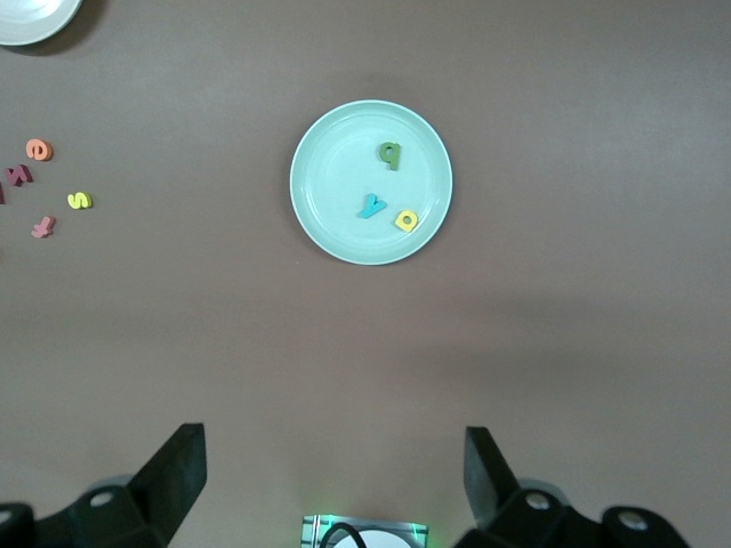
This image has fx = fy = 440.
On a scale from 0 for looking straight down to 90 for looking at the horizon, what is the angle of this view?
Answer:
13°.
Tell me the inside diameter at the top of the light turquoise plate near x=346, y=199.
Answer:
18.8 cm.
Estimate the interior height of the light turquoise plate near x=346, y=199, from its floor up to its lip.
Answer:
1.6 cm.
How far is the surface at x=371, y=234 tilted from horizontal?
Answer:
5°.
